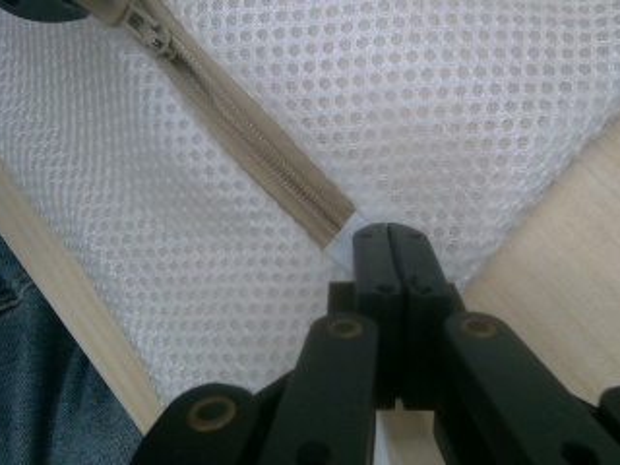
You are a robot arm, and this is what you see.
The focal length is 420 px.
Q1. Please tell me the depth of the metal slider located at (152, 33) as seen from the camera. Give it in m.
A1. Looks like 0.121m.

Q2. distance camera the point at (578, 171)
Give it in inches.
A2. 3.9in, roughly.

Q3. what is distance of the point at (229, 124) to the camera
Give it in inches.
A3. About 4.6in from the camera.

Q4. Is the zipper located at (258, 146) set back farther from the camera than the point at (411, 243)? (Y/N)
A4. Y

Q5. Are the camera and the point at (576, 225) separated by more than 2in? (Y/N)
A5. Y

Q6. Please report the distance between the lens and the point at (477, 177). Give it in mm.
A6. Its depth is about 103mm.

